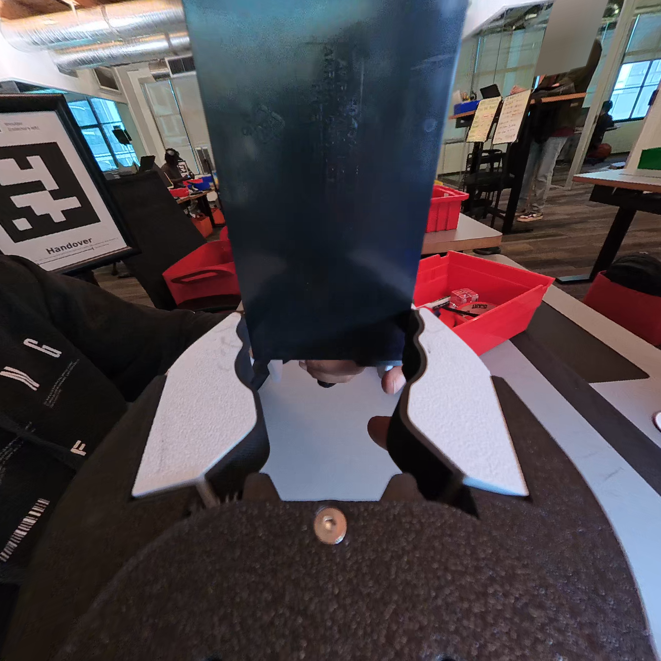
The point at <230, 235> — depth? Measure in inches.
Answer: 3.9 in
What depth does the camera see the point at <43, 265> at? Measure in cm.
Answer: 57.7 cm
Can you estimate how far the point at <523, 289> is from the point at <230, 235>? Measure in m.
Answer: 0.552 m
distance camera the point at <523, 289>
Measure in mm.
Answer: 497 mm
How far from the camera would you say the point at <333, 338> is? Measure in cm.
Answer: 12.6 cm
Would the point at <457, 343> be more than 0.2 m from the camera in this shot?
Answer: nope
